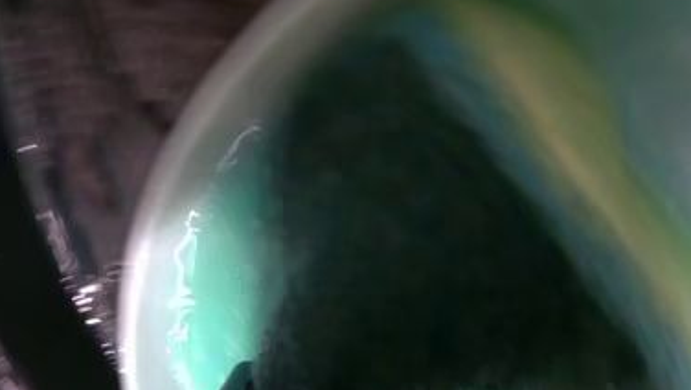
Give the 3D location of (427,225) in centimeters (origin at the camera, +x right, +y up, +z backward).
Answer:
(1.2, -0.5, -9.4)

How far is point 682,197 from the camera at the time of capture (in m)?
0.093

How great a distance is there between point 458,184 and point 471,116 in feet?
0.034

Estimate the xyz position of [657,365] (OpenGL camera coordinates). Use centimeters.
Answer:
(4.9, -2.7, -9.9)

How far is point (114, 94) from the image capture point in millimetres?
104

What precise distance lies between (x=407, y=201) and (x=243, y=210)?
0.027m

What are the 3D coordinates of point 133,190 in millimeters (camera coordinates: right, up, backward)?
(-41, 1, -113)

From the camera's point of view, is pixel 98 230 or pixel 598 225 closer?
pixel 598 225

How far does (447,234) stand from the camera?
0.095m

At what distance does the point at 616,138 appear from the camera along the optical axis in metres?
0.092

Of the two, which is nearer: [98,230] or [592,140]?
[592,140]

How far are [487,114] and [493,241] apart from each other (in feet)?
0.065

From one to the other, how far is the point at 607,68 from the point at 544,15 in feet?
0.039

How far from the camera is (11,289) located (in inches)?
4.96

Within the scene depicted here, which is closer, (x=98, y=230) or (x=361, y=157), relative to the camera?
(x=361, y=157)

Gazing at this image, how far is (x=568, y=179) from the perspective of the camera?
0.093 metres

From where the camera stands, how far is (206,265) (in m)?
0.103

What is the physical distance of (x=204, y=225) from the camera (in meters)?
0.102

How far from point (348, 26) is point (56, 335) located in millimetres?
93

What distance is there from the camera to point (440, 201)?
0.094m
